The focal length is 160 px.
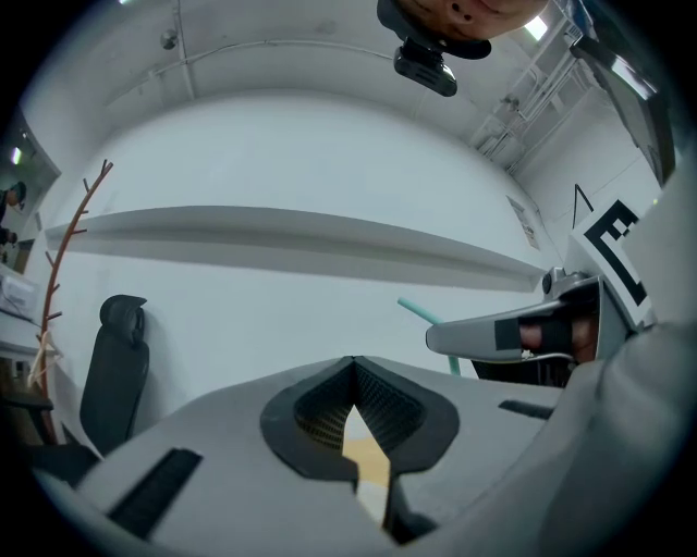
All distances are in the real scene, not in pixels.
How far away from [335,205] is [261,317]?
0.504 m

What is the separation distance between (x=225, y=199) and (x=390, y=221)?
2.108 ft

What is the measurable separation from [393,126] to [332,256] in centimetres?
126.6

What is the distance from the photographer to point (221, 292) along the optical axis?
548 millimetres

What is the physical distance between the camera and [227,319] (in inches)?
20.64

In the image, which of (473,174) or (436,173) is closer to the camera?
(436,173)

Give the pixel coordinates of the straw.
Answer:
[419,313]

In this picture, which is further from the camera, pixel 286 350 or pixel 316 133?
pixel 316 133

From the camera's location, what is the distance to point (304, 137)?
73.3cm

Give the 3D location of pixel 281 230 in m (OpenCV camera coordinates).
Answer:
(-0.278, -0.194, 0.630)

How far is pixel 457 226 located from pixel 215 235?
1.163 m

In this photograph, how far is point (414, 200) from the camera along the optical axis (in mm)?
712

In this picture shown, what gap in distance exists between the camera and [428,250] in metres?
0.754

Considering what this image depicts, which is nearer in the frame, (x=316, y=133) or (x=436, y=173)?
(x=316, y=133)

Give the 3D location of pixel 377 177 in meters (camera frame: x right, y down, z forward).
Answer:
(0.134, -0.479, 0.714)

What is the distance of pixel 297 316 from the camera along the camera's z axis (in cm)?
58.8

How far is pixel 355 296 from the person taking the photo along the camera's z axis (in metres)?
0.660

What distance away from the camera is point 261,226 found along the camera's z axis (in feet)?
1.992
